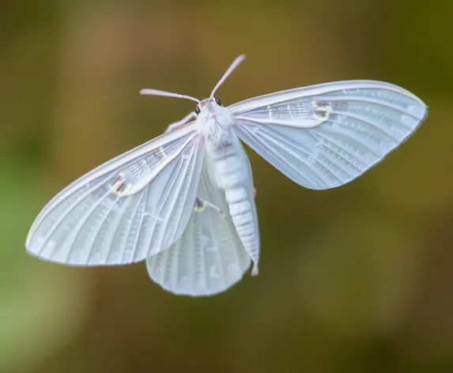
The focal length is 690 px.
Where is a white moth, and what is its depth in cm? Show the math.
Pixel: (216, 182)
Edge pixels: (32, 254), (415, 96)
Span in pixels = √((415 − 32)² + (254 − 96)²) = 414 px
Real span ≈ 4.1 cm
Depth = focal length × real span ÷ span in pixels = 690 × 4.1 ÷ 414 = 6.8 cm
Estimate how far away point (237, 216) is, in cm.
6.8
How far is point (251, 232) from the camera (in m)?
0.068
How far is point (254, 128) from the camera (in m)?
0.070
